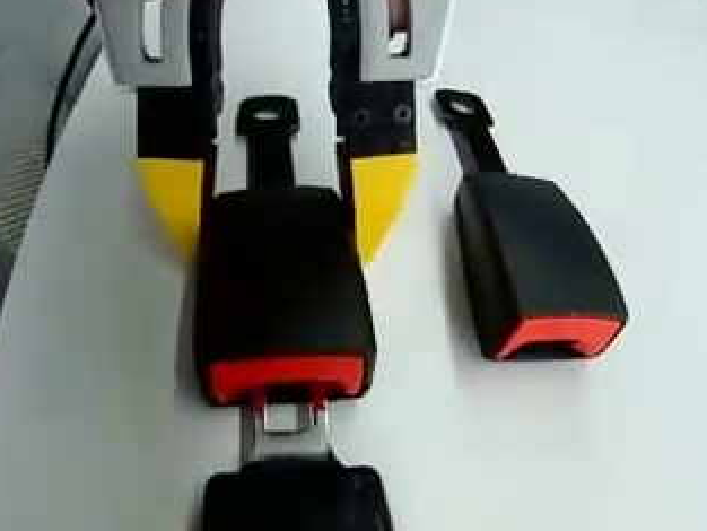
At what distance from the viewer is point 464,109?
238mm

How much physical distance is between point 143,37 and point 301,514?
138 mm

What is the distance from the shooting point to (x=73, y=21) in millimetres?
256

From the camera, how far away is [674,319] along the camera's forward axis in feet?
0.65

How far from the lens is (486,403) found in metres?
0.16

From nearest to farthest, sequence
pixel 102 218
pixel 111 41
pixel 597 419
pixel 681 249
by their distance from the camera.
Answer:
pixel 111 41
pixel 597 419
pixel 102 218
pixel 681 249

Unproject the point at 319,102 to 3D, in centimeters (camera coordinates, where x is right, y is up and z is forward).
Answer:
(-1.5, 8.7, 24.4)

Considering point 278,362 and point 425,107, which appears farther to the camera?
point 425,107

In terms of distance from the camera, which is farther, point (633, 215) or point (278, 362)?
point (633, 215)

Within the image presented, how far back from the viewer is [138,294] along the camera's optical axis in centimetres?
16.3

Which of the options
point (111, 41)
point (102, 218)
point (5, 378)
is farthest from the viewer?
point (102, 218)

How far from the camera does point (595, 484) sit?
0.468 ft

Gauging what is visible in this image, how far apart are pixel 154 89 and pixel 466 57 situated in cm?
24.2

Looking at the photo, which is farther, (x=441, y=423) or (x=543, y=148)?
(x=543, y=148)

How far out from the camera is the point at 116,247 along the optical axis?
175mm

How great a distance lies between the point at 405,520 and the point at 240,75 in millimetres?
239

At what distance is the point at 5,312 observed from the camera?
0.15 meters

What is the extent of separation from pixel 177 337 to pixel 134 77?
8.7cm

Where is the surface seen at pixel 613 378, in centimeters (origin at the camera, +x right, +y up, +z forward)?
(10.7, -4.0, 17.0)

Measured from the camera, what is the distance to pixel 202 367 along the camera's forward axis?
12.8cm

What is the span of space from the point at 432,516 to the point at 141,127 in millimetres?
147

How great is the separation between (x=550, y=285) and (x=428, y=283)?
0.05 metres

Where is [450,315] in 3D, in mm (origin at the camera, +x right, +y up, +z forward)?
(36, -17, 175)
